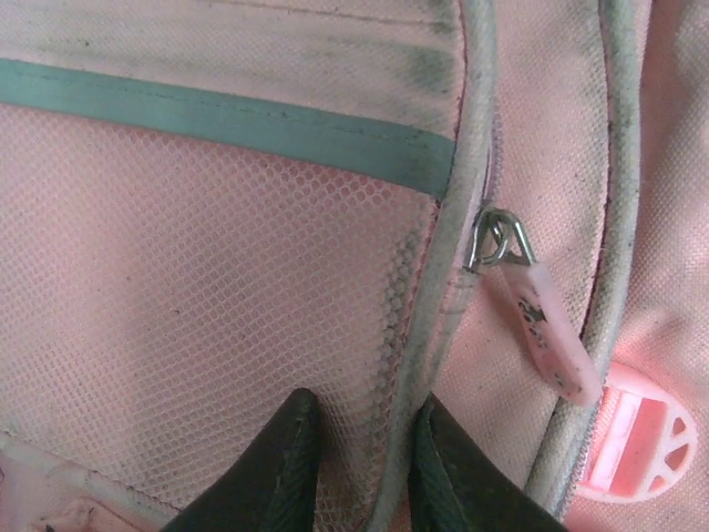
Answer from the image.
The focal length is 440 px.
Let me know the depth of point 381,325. 0.098 m or so.
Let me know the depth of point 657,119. 0.113 m or so.
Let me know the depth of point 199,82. 0.111 m or so.
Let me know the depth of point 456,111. 0.094 m or so.
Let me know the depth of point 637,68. 0.110 m or so.
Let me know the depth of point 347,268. 0.100 m or so.
